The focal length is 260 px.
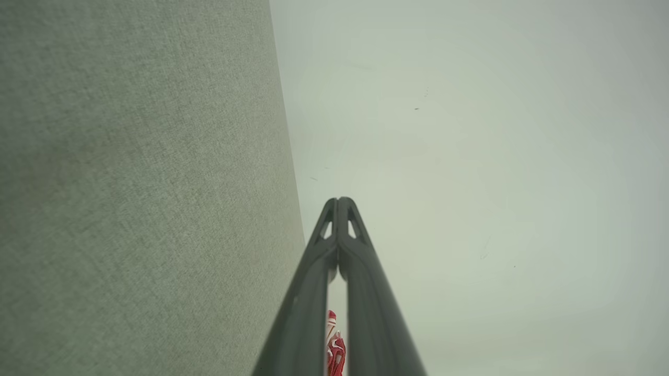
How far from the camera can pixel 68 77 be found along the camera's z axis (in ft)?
0.353

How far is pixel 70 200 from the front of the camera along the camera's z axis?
0.364ft

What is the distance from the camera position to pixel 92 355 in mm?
120

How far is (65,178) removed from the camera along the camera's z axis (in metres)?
0.109

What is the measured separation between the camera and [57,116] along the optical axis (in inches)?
4.16

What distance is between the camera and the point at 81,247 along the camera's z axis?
11.6cm
